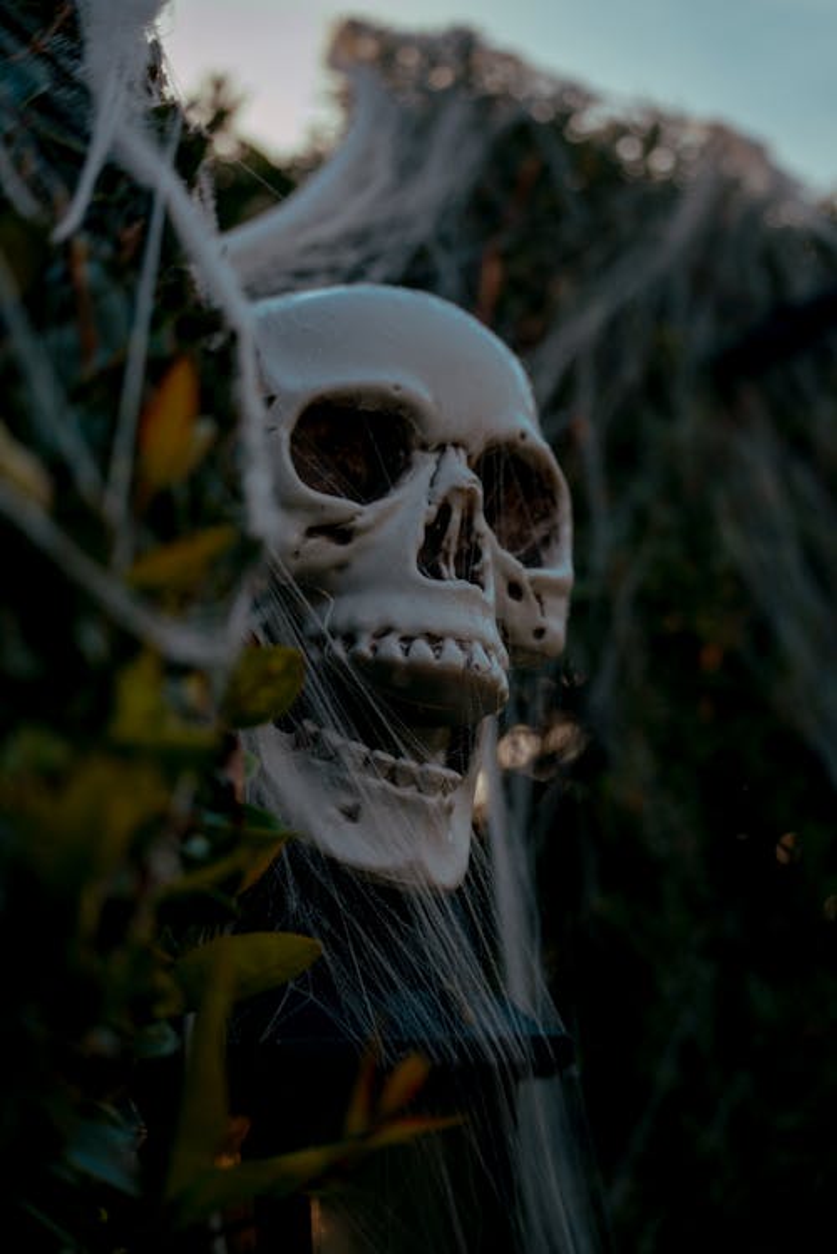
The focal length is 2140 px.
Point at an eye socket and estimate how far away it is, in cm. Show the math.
Pixel: (350, 449)
Edge pixels: (292, 441), (410, 456)
Apparent size = √((410 − 292)² + (456 − 441)²) = 119 px
Real size ≈ 4.2 cm
Depth = focal length × real size / apparent size = 2140 × 4.2 / 119 = 75.5 cm
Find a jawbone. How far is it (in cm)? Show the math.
Pixel: (370, 804)
Edge pixels: (253, 749), (469, 844)
Apparent size = √((469 − 253)² + (844 − 749)²) = 236 px
Real size ≈ 7.7 cm
Depth = focal length × real size / apparent size = 2140 × 7.7 / 236 = 69.8 cm
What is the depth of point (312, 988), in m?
0.690
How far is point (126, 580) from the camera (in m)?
0.458
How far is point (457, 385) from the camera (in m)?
0.739
